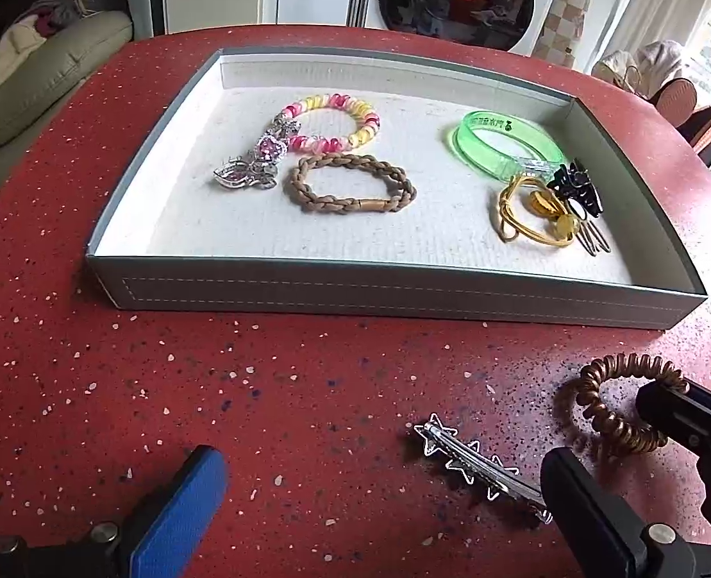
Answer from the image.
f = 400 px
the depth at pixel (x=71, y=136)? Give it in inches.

9 inches

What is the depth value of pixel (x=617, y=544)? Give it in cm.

6 centimeters

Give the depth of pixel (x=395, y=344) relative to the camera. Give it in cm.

16 centimeters

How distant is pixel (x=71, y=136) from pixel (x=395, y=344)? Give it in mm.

299 millimeters

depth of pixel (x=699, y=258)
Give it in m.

0.23 meters

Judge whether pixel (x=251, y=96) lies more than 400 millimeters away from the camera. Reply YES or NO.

NO

